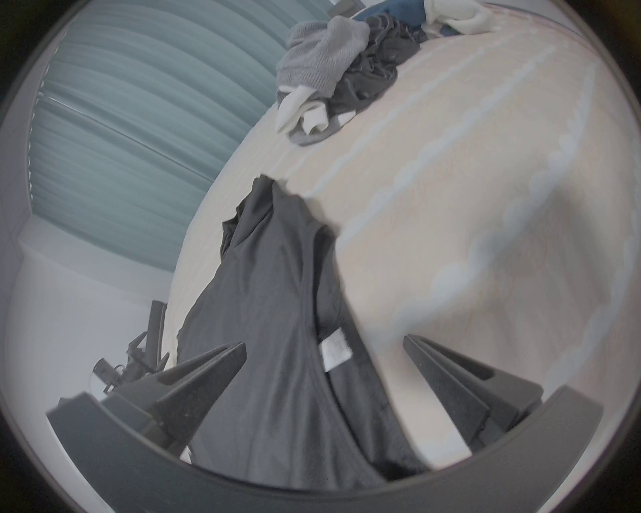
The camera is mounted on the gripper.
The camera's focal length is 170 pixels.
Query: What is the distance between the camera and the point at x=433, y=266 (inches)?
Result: around 3.4 in
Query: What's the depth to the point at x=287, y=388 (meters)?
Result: around 0.112 m
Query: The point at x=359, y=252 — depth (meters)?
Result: around 0.123 m
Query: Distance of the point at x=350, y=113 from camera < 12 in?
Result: yep
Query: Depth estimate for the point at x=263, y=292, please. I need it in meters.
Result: around 0.168 m
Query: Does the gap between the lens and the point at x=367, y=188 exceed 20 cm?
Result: nope
